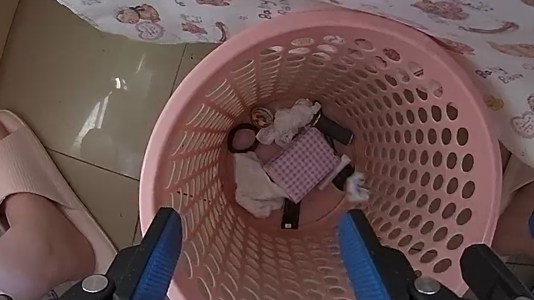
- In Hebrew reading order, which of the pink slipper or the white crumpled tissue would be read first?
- the white crumpled tissue
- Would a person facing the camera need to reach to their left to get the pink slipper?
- no
